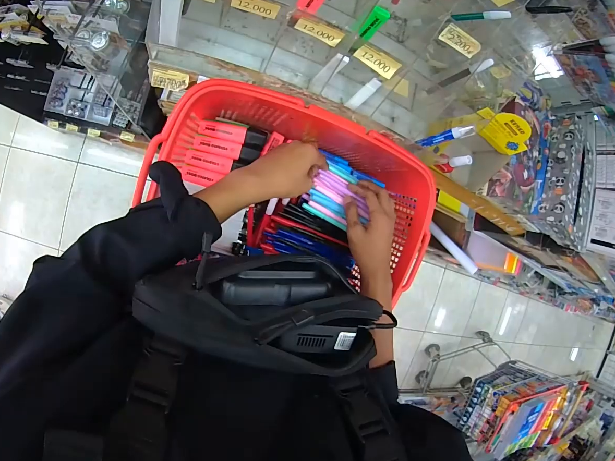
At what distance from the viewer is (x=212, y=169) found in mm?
470

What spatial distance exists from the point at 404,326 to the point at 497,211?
1235 mm

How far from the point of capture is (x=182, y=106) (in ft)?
1.115

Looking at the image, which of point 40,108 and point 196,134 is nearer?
point 196,134

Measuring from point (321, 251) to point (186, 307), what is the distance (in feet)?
1.034

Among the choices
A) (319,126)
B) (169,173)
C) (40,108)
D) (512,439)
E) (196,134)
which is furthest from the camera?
(512,439)

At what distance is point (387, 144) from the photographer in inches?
17.02

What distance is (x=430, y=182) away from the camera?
463mm

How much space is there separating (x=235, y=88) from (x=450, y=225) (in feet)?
3.524

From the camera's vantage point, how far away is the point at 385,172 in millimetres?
543

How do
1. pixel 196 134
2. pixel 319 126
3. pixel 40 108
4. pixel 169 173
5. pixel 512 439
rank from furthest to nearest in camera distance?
pixel 512 439
pixel 40 108
pixel 319 126
pixel 196 134
pixel 169 173

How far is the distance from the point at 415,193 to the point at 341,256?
0.165 metres

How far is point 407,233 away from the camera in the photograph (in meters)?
0.508

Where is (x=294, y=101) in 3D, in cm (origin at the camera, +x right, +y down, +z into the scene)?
(-1.3, -16.2, 38.3)

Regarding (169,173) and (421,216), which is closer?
(169,173)

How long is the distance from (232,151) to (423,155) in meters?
0.294

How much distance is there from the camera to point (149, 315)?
0.753 ft

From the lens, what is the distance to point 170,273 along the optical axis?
260 millimetres

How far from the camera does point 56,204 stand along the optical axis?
3.391 ft

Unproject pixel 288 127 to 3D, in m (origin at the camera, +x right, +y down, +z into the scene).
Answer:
(-0.028, -0.171, 0.516)

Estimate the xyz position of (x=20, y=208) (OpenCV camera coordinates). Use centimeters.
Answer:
(-117.8, -11.0, 94.0)

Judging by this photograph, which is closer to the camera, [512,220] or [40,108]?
[512,220]

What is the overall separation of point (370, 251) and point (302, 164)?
0.161 m
